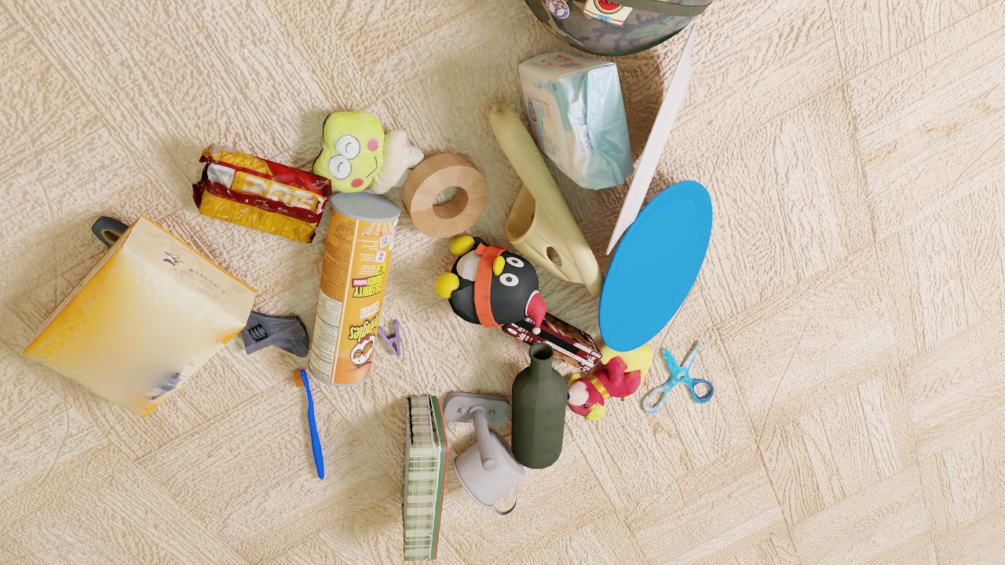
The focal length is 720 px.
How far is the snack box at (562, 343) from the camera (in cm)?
92.5
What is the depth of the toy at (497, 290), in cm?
83.9
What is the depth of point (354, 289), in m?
0.785
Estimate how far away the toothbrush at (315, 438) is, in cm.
93.8
